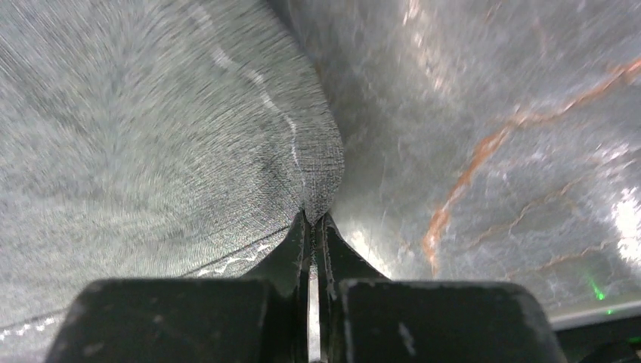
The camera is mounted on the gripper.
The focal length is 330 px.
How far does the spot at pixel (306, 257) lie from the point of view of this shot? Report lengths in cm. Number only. 9
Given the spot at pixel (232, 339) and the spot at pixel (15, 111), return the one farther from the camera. spot at pixel (15, 111)
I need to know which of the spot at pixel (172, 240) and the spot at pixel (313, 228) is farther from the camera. spot at pixel (172, 240)
